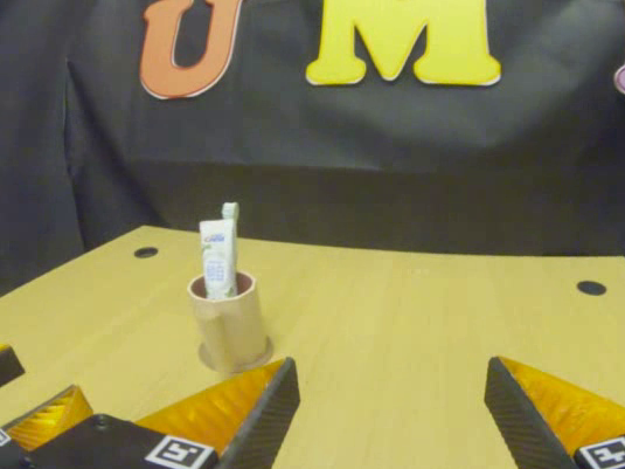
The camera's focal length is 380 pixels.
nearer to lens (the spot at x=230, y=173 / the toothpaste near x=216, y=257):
the toothpaste near x=216, y=257
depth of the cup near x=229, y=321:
401 mm
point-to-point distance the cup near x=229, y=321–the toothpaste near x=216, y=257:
80 mm
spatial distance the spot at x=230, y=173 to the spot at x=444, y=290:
476 mm
